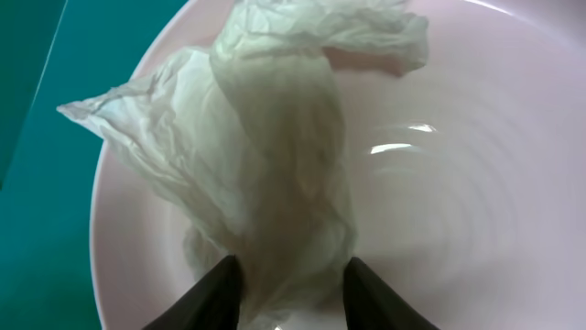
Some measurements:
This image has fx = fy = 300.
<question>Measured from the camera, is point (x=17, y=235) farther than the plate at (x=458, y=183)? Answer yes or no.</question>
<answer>Yes</answer>
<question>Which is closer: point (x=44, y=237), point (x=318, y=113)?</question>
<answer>Point (x=318, y=113)</answer>
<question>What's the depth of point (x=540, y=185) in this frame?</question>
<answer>About 9.2 cm</answer>
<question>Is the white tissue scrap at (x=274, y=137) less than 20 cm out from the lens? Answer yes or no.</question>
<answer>Yes</answer>
